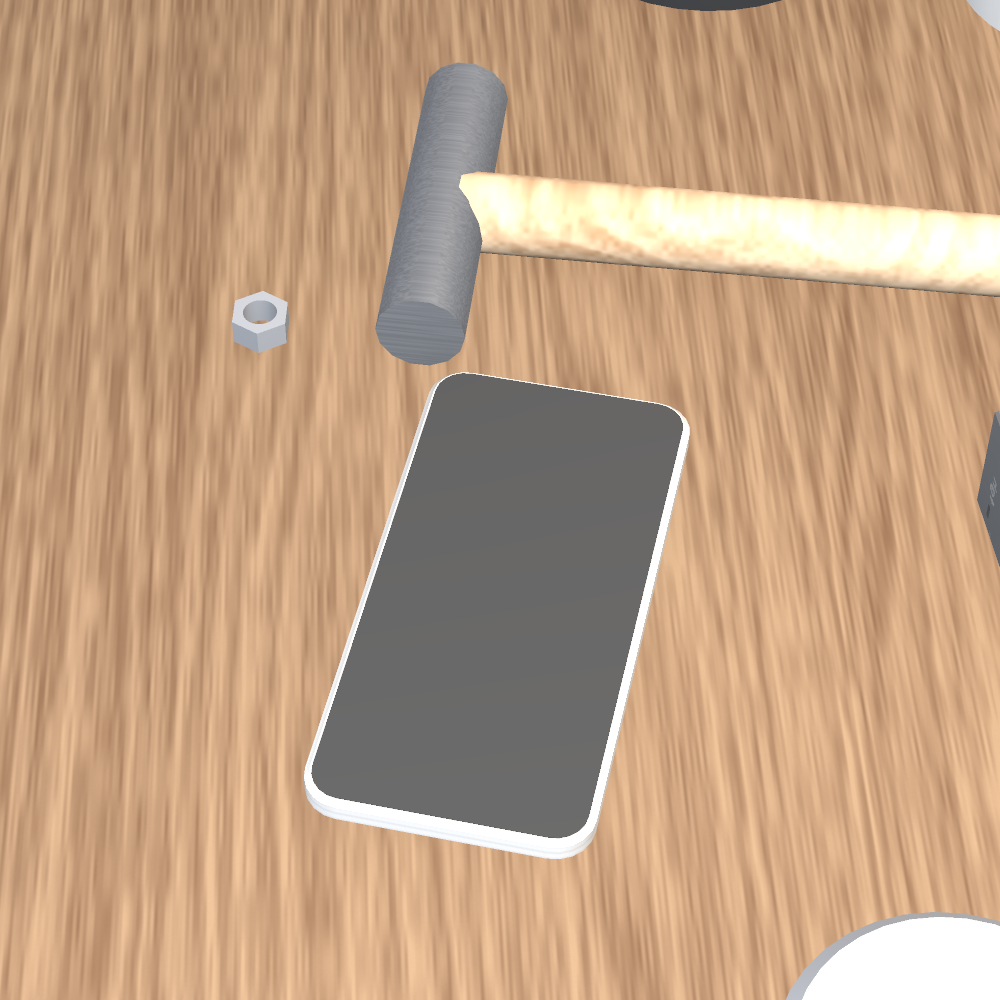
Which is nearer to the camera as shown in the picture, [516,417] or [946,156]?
[516,417]

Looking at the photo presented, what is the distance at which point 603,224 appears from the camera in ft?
2.751

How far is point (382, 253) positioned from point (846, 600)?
19.4cm

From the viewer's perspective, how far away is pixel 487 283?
851 mm

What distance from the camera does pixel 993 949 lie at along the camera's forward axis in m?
0.651

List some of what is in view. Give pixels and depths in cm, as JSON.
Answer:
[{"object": "nut", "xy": [256, 312], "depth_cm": 83.7}, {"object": "phone", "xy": [502, 618], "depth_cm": 75.2}]

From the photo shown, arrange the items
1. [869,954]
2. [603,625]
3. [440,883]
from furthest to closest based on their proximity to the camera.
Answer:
[603,625] > [440,883] > [869,954]

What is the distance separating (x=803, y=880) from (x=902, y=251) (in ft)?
0.717

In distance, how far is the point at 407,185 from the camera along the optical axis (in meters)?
0.852

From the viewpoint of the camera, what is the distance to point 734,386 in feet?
2.699

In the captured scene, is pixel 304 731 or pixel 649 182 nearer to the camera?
pixel 304 731

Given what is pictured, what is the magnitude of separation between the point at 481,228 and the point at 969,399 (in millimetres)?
157

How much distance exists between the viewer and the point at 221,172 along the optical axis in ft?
2.903

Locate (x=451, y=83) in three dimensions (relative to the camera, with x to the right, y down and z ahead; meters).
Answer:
(-0.015, -0.133, 0.875)

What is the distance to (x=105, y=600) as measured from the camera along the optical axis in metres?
0.766

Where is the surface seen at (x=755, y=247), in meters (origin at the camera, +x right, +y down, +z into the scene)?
(0.078, -0.077, 0.836)

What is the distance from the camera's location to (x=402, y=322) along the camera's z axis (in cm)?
81.5

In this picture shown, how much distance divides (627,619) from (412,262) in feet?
0.453
